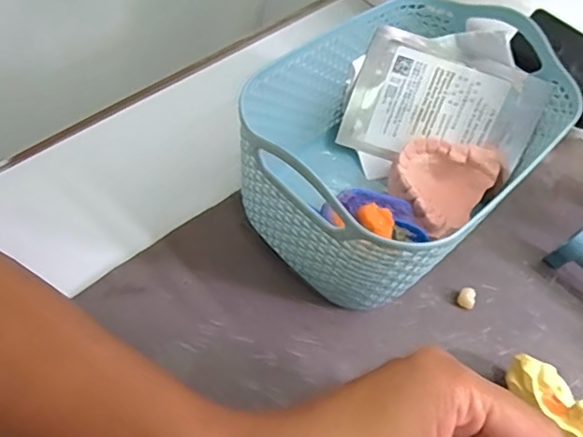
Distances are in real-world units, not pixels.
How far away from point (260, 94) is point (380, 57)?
95 millimetres

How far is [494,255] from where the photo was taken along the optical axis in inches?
12.40

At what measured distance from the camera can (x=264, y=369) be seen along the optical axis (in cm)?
26.1

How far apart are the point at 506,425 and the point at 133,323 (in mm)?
170

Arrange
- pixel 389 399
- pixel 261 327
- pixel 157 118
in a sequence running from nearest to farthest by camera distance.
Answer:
pixel 389 399
pixel 261 327
pixel 157 118

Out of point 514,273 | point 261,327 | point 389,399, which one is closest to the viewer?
point 389,399

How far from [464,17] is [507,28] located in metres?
0.03

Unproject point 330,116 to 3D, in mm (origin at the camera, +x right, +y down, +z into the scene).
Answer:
(24, -63, 334)

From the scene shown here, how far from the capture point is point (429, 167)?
0.32 metres

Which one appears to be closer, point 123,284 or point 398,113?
point 123,284

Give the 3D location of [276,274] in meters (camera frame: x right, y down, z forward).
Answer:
(-0.008, 0.030, 0.287)

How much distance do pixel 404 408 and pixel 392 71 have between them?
202mm

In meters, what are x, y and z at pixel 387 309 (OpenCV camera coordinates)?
(0.051, 0.048, 0.287)

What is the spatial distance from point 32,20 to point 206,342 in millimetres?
355

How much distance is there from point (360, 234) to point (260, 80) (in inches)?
3.61

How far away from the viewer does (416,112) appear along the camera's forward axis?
0.33 m

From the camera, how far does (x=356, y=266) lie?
0.24 metres

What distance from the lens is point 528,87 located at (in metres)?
0.30

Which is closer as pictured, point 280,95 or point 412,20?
point 280,95

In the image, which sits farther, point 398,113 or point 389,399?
point 398,113

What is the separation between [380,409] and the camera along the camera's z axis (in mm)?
193

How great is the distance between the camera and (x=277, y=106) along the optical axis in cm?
27.9

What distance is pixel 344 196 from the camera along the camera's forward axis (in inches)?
11.32
